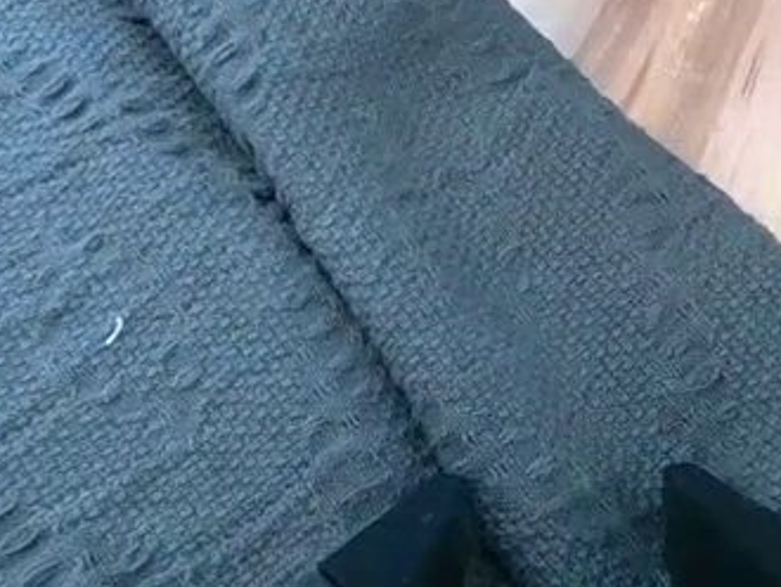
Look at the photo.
Question: Needed: the hand-frame displacement taking the fingertips to the towel @ (569, 514). Measure in centimetres.
Answer: 0.1 cm left, then 0.1 cm down, then 0.1 cm forward

